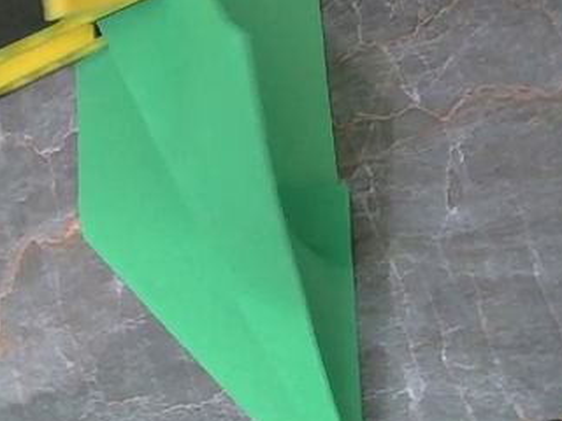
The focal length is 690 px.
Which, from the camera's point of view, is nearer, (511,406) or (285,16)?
(511,406)

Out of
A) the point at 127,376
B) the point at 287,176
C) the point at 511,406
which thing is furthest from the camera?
the point at 127,376

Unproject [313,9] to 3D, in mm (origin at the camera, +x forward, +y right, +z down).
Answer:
(191, 9, -56)

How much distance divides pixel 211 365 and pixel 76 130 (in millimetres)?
95

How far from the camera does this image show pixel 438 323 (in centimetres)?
17.4

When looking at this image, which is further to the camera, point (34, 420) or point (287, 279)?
point (34, 420)

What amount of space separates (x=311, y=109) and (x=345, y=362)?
6.9 centimetres

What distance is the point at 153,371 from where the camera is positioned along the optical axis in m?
0.216

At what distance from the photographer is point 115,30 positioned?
181mm

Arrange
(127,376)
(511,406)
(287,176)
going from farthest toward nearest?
1. (127,376)
2. (287,176)
3. (511,406)

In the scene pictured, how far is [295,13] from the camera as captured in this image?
0.193 metres

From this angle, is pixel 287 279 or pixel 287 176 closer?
pixel 287 279

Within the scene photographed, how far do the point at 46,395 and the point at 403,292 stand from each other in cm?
13.5

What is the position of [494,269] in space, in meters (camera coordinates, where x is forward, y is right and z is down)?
(0.167, 0.051, 0.014)

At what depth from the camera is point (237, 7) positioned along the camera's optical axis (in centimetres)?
20.0

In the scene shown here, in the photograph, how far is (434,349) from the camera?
0.174 meters

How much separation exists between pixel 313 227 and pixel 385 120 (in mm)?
34

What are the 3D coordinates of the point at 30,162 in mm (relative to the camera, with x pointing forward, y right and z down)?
(246, -91, -18)

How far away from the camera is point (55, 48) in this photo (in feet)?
0.613

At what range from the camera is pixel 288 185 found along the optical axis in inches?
7.50

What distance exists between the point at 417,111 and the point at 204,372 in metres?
0.099

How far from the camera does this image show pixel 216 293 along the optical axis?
0.201 metres

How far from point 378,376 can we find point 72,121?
13.4 centimetres
